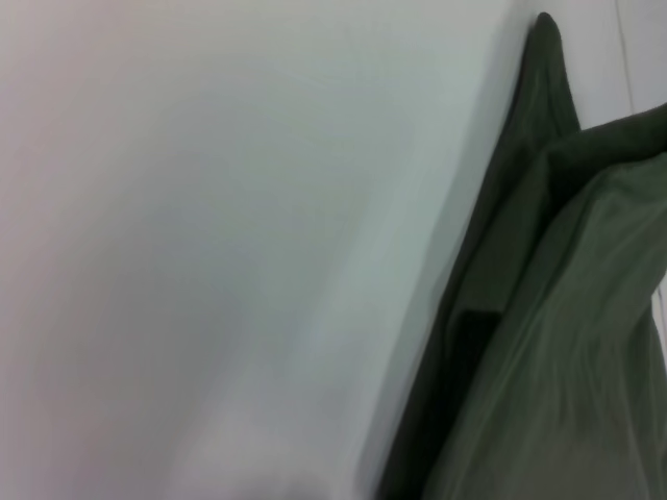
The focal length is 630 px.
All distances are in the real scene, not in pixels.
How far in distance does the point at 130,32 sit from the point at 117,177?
0.109 feet

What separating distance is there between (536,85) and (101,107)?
216 millimetres

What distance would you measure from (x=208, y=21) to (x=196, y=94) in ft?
0.062

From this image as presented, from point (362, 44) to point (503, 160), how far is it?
0.105m

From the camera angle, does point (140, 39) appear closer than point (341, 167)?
Yes

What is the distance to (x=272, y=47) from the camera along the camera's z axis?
179mm

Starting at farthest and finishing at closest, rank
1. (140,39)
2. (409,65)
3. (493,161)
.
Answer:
(493,161) > (409,65) > (140,39)

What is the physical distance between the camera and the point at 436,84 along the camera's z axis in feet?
0.791

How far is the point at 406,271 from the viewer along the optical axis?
0.799 feet

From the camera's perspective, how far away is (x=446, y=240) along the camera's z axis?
0.263m

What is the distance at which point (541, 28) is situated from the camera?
0.985 feet

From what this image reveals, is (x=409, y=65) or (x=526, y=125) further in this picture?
(x=526, y=125)

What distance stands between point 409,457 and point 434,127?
128mm

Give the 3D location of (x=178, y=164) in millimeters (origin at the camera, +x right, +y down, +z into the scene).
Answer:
(-37, -23, 160)

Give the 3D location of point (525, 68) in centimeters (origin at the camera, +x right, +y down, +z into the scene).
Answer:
(9.3, -8.7, 29.8)

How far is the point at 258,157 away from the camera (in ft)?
0.588

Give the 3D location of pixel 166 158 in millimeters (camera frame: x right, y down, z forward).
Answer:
(-39, -24, 157)

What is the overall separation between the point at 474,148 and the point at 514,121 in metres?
0.031

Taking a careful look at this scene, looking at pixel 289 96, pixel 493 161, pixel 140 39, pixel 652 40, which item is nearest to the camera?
pixel 140 39

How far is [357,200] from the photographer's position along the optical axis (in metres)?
0.215

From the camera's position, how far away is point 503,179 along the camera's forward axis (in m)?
0.284

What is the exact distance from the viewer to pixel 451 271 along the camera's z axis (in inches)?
10.70
